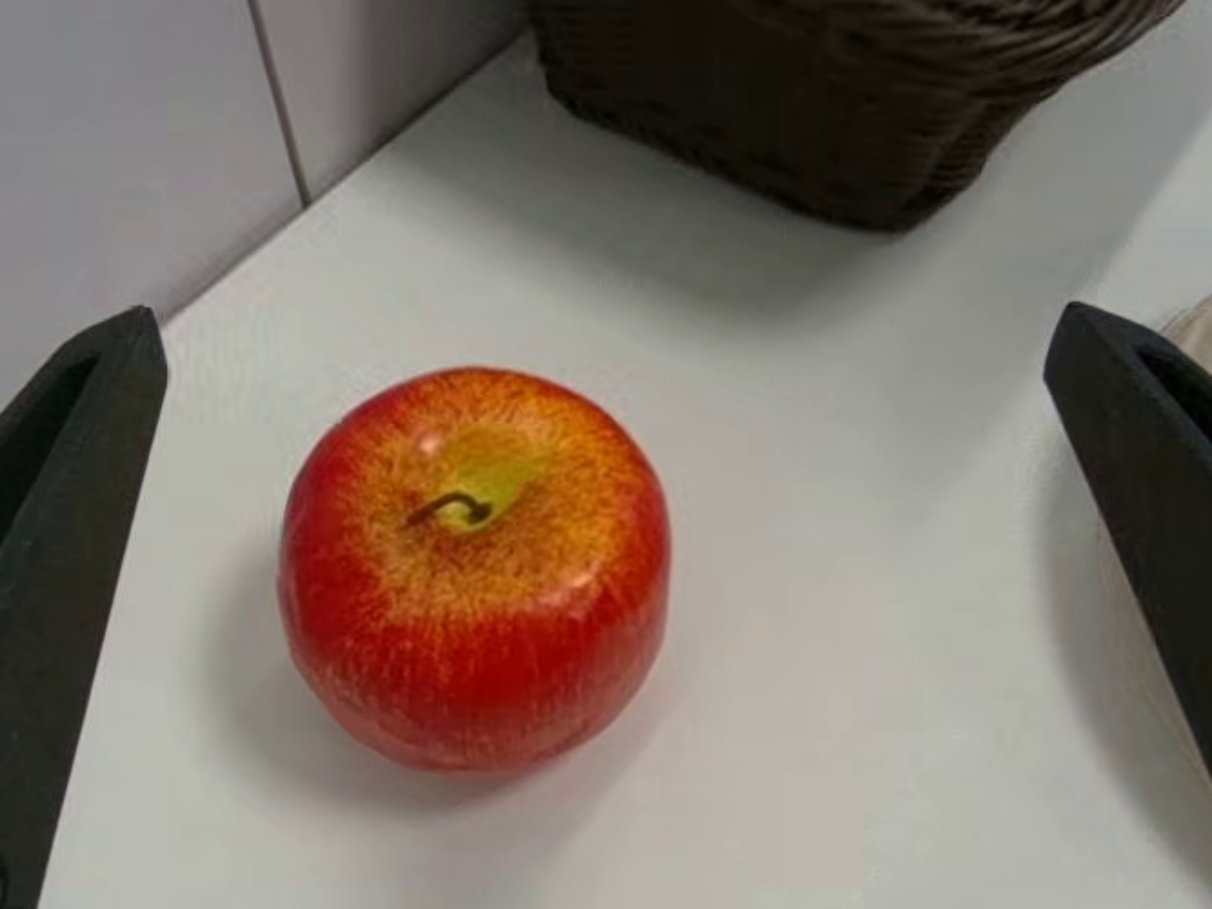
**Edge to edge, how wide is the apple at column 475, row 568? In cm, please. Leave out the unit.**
7.7

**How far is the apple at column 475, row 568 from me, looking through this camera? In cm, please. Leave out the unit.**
22.1

